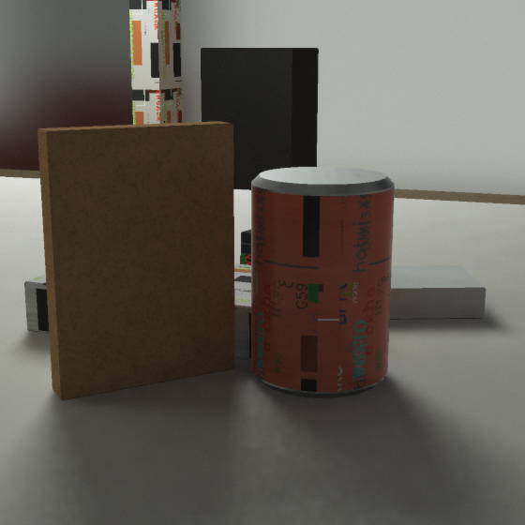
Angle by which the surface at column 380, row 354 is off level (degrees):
90
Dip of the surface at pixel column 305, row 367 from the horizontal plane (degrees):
90
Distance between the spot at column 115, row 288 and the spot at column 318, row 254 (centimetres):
10.5
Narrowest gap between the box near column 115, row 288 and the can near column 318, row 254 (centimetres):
1.0
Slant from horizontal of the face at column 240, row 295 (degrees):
0
